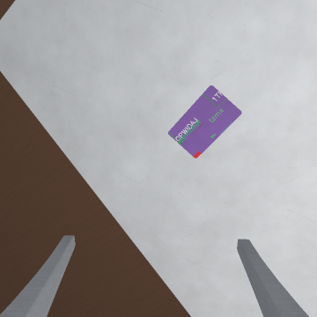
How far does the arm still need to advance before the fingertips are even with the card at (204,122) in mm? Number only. 265
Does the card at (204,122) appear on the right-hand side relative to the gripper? Yep
